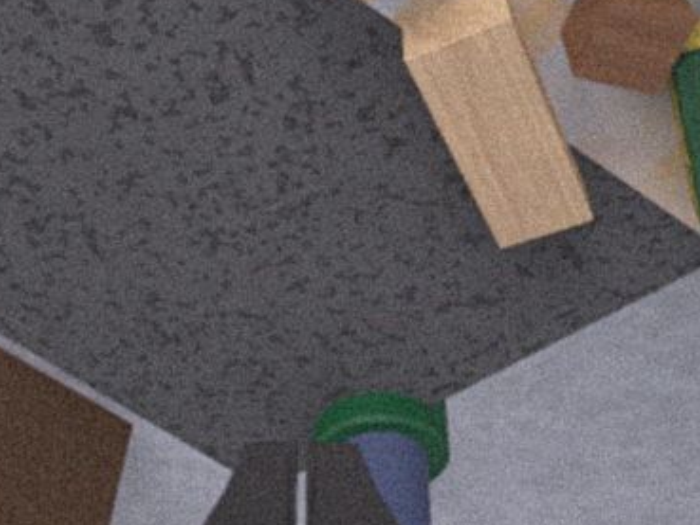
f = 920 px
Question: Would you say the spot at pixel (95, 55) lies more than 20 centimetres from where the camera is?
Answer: yes

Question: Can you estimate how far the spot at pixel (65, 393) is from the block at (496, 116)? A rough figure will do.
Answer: roughly 184 centimetres

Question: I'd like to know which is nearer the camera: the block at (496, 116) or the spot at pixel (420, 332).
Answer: the block at (496, 116)

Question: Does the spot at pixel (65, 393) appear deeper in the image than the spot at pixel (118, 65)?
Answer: yes

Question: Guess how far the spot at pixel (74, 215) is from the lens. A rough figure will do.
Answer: roughly 49 centimetres

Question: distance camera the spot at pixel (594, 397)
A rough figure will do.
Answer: roughly 207 centimetres

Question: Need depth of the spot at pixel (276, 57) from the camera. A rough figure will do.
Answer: roughly 42 centimetres

